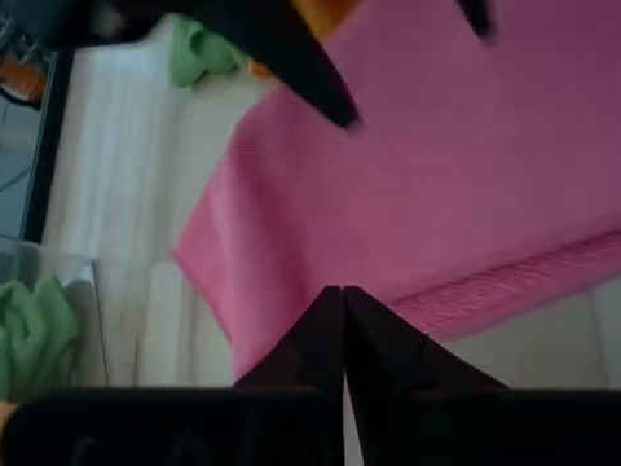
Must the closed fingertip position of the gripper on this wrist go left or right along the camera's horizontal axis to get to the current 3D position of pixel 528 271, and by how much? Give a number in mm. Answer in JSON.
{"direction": "right", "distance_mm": 70}

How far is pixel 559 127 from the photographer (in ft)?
0.52

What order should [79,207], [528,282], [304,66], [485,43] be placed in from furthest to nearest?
[79,207] → [485,43] → [528,282] → [304,66]

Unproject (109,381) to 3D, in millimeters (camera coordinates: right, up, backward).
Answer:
(-156, -115, -322)

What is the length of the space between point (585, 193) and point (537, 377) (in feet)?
0.22

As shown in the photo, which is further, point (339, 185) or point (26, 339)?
point (26, 339)

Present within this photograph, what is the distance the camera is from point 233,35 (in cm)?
13.1

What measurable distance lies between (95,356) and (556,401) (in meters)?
0.38

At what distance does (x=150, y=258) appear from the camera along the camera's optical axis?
322mm

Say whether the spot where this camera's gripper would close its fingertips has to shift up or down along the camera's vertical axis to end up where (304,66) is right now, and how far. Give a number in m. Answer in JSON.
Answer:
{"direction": "up", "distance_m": 0.073}

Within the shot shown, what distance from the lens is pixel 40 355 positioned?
0.33m

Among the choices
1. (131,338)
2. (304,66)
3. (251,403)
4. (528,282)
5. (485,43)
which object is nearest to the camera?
(251,403)

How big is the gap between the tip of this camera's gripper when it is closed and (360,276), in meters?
0.09

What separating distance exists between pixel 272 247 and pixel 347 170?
0.06 meters

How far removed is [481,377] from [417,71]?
166 mm

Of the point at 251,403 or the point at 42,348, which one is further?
the point at 42,348

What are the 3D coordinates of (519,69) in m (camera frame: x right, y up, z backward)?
(0.085, 0.067, -0.170)

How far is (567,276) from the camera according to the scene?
147mm

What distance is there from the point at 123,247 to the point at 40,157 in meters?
0.26

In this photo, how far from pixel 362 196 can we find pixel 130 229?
0.23m

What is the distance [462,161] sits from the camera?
180 mm

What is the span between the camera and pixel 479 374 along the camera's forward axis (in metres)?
0.06

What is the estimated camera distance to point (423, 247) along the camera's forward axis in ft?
0.59

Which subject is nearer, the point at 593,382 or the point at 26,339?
the point at 593,382

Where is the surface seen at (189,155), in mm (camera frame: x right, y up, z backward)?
(-92, 58, -319)

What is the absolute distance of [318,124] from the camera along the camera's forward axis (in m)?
0.22

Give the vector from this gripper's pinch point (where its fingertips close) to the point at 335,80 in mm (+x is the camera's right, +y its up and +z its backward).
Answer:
(-2, 71, -30)
